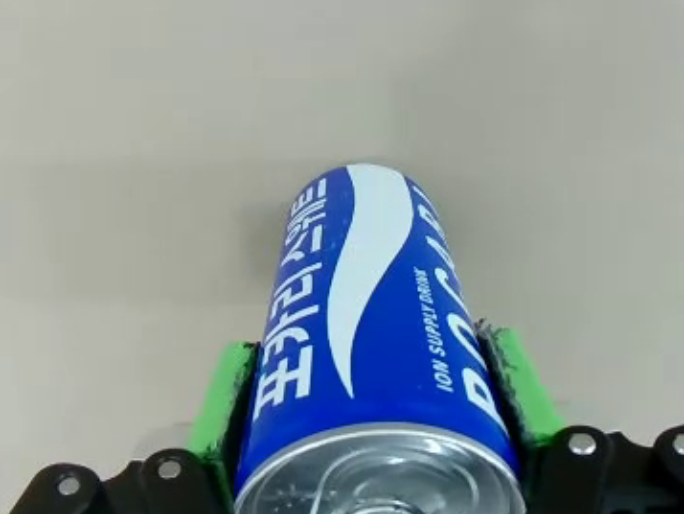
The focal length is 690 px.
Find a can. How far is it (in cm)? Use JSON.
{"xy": [376, 486], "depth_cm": 10.1}
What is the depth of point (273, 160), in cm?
22.5
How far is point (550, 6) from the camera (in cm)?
21.3
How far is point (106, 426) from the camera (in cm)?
25.8
